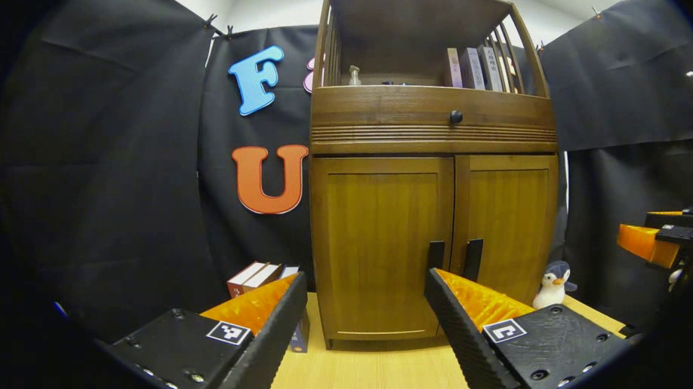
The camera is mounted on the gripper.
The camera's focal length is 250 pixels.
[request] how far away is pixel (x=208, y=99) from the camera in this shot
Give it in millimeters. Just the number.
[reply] 779
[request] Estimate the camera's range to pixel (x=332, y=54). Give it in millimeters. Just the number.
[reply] 543
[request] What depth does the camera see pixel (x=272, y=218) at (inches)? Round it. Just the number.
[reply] 35
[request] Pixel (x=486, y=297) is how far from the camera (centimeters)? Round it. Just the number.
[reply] 10
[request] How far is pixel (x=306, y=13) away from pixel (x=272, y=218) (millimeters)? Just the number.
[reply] 1047
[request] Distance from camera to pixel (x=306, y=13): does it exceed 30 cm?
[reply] yes
